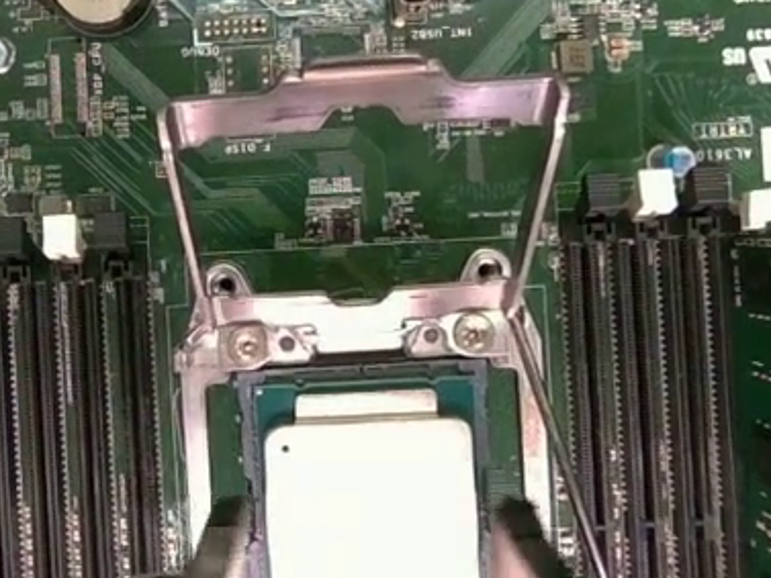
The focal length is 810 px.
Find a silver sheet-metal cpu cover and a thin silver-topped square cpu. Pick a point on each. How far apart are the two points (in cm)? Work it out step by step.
Silver sheet-metal cpu cover: at (356, 82), depth ≈ 11.4 cm
Thin silver-topped square cpu: at (371, 509), depth ≈ 16.2 cm
Offset in the image plane ≈ 7.8 cm
Depth offset = 16.2 - 11.4 = 4.8 cm
Distance = √(offset in the image plane² + depth offset²) = √(7.8² + 4.8²) = 9.2 cm
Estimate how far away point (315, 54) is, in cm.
17.3
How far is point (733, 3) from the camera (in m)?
0.171
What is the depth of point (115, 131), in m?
0.173
